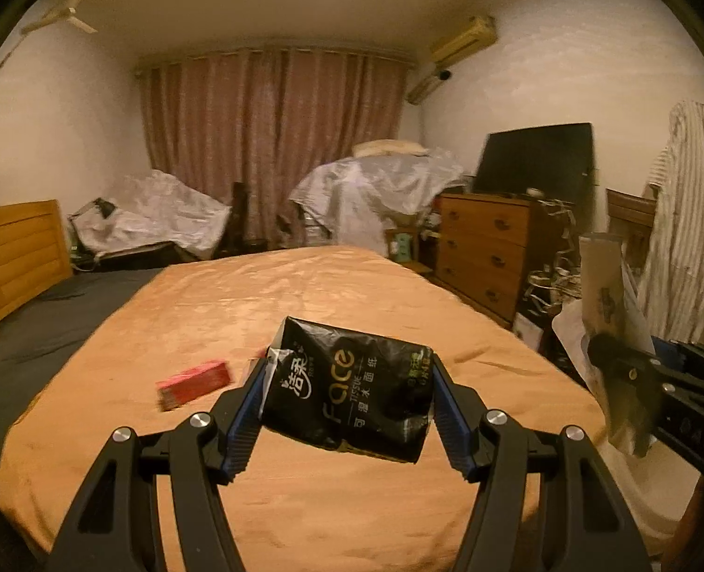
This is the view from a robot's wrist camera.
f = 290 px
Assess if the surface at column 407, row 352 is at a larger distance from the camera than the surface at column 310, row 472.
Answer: Nope
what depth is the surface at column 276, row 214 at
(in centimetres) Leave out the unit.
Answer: 251.9
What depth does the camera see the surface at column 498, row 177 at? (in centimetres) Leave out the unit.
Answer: 153.7
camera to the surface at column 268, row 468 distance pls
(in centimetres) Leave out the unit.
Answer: 29.0
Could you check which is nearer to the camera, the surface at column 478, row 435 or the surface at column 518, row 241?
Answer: surface at column 478, row 435
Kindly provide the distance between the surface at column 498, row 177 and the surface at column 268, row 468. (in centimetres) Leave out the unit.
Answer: 185.6
